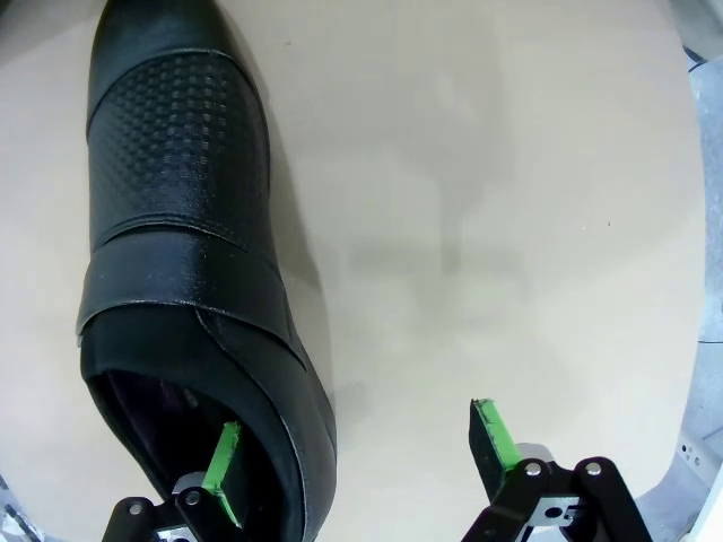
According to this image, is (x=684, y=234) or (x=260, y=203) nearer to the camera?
(x=260, y=203)

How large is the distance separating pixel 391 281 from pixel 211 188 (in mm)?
100

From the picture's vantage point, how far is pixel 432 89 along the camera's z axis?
0.171m

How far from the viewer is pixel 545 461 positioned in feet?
0.307

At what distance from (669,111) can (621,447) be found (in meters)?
0.214

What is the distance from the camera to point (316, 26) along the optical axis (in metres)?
0.164

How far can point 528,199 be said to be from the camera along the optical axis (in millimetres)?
183

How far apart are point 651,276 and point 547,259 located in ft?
0.234

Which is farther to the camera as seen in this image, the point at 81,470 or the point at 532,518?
the point at 81,470

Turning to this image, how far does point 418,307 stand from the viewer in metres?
0.198

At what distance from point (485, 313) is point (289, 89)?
0.142 meters

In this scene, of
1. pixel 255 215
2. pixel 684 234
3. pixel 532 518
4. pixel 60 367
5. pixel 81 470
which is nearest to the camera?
pixel 532 518

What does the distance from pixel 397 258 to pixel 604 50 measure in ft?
0.512

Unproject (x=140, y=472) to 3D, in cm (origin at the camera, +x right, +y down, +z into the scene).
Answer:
(-15.2, 13.2, 23.4)

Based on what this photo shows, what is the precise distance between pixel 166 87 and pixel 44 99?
0.129 meters

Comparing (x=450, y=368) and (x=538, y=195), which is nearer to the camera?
(x=538, y=195)

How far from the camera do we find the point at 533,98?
0.170 metres

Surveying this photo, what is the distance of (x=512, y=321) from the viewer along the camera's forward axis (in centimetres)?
19.9

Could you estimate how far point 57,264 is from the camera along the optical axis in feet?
0.645

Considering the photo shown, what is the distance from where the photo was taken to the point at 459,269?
192 millimetres

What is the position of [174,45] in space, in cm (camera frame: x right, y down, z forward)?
(-7.0, -8.9, 12.6)

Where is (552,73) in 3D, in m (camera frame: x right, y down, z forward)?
(0.093, -0.100, 0.166)

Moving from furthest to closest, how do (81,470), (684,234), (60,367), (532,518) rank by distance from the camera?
(81,470)
(60,367)
(684,234)
(532,518)
